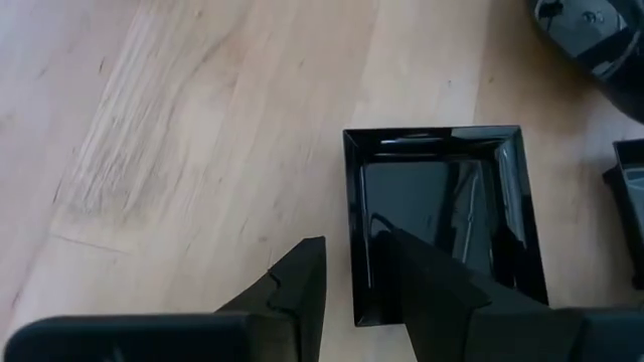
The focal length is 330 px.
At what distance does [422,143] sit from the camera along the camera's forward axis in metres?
0.109

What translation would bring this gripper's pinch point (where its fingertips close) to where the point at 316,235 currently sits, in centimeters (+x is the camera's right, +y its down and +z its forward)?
(-1.3, -0.1, 0.6)

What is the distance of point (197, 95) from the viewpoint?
12.1 centimetres

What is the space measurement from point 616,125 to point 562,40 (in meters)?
0.045

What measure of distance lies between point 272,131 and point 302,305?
7.3 centimetres

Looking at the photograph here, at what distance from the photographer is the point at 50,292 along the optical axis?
0.348 ft

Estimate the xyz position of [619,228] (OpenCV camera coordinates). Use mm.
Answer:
(112, 17, 123)

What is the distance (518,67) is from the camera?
13.2cm

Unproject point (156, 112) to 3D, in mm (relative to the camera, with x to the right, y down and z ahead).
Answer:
(-62, -27, 119)

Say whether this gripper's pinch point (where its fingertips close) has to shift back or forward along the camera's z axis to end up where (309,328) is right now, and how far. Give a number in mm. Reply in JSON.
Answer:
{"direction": "back", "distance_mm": 38}

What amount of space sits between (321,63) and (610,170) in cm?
11.7

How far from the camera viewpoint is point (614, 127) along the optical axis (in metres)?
0.130

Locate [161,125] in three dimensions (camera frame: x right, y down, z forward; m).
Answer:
(-0.059, -0.022, 0.118)

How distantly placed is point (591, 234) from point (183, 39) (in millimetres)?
172

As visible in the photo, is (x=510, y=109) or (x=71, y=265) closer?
(x=71, y=265)

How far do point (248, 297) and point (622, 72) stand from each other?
0.136 metres

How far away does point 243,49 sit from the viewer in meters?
0.125

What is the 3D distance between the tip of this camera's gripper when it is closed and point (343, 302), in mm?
22

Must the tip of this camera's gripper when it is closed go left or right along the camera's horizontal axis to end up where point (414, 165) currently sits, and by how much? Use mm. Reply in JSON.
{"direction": "right", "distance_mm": 21}

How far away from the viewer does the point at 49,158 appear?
0.113 meters

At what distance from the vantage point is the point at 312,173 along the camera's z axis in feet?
0.390

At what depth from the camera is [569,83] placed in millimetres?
132

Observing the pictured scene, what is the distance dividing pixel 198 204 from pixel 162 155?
0.022 meters
